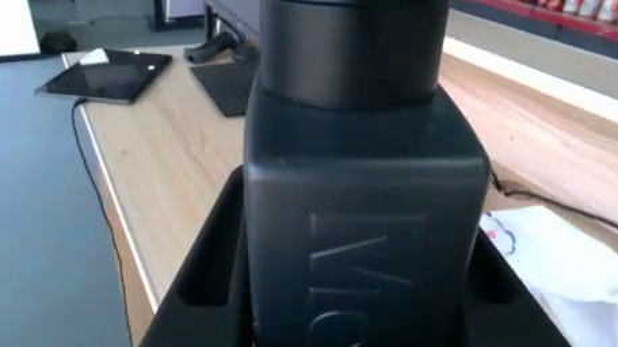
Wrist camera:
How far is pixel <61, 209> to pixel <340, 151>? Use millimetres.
2034 mm
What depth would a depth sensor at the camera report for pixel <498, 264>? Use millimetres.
91 mm
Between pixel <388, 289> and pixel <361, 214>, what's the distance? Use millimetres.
16 mm
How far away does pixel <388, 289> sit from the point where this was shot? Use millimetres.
72 mm
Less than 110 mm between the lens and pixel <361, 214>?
Yes
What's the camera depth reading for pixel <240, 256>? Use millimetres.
90 mm
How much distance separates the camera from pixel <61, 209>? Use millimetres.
1815 mm
